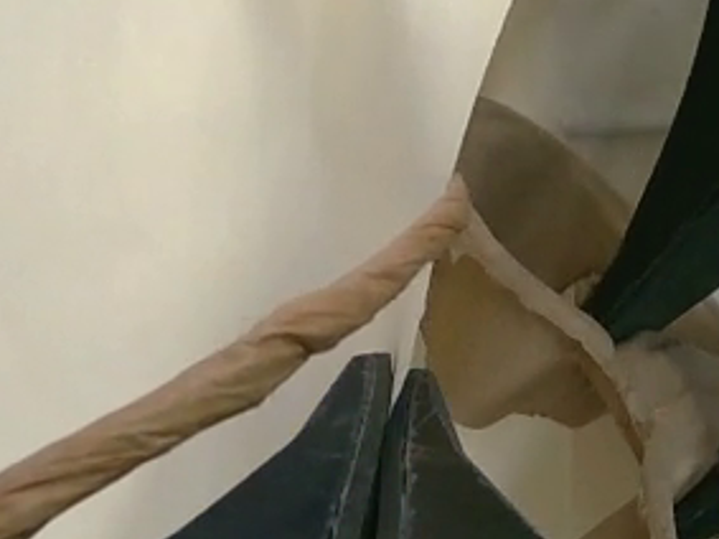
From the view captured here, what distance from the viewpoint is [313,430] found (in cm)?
11.3

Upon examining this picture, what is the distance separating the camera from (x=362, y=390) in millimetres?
128

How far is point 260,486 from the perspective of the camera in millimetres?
96

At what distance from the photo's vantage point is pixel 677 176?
7.14 inches
